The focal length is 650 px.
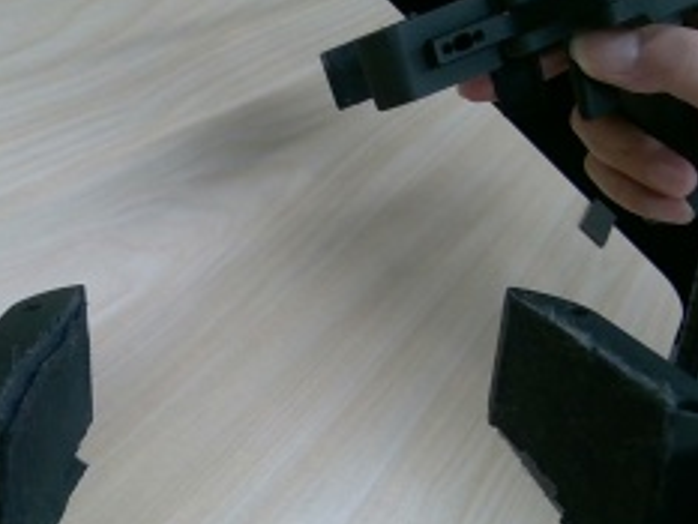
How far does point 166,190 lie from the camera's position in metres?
0.29

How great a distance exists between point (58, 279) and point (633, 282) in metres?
0.38

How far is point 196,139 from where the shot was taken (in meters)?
0.32

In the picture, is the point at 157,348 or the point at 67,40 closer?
the point at 157,348

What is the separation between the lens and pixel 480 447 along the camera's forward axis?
0.31 meters

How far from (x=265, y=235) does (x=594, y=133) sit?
0.14 m

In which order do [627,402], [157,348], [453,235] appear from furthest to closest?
1. [453,235]
2. [157,348]
3. [627,402]

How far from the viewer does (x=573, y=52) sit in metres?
0.22

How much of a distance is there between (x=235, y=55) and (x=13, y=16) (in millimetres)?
121

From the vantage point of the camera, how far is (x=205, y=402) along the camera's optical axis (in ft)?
0.79

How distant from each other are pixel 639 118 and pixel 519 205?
0.19m

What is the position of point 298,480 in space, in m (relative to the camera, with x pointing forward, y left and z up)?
(0.246, 0.020, -0.084)

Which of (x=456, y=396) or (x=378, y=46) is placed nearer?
(x=378, y=46)

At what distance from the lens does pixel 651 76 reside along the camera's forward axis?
0.22 m

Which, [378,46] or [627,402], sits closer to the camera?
[627,402]

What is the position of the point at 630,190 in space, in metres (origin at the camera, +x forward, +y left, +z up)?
(0.270, -0.105, 0.027)

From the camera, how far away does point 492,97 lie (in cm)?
28.0

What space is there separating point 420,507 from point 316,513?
5.1 centimetres

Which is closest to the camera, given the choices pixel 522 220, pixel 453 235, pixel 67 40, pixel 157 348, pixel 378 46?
pixel 378 46

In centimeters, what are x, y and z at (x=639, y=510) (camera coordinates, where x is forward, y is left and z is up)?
(7.7, -3.2, -2.8)

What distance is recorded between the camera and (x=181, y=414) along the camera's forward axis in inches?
9.17

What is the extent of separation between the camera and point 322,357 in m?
0.28

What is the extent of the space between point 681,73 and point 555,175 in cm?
27.9
